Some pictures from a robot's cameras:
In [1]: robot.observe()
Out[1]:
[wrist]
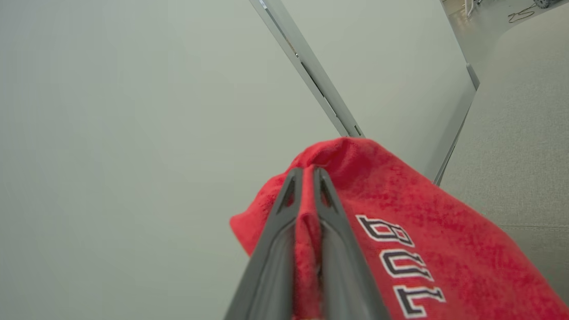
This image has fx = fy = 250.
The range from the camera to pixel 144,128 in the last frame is 450 mm.
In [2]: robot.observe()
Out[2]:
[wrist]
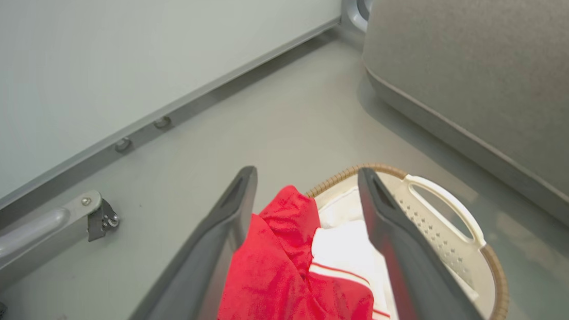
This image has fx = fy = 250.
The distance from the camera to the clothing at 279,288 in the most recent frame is 271 mm.
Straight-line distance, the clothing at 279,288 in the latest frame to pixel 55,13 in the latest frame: 489 mm.
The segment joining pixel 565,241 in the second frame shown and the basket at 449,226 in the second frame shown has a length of 304 mm.
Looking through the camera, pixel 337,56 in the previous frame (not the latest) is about 737 mm away.
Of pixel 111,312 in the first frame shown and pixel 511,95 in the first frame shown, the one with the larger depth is pixel 511,95 in the first frame shown.
